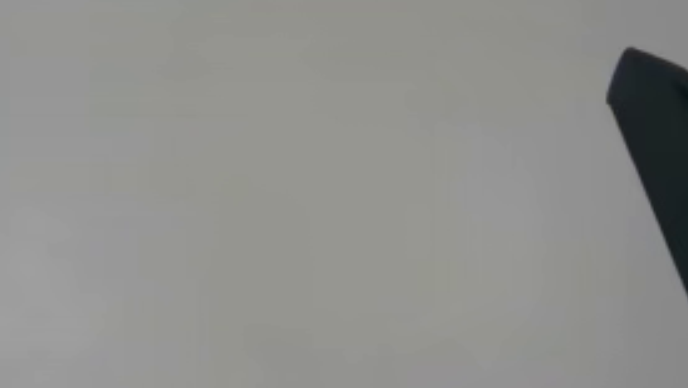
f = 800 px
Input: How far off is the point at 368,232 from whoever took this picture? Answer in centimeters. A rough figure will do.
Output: About 28 centimeters
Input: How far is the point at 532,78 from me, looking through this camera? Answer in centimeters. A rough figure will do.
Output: About 34 centimeters
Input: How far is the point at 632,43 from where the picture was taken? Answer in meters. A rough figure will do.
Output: About 0.36 meters
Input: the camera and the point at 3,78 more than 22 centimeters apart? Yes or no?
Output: Yes
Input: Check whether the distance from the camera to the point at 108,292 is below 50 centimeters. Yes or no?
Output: Yes
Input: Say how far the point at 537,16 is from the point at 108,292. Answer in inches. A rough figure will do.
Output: About 9 inches
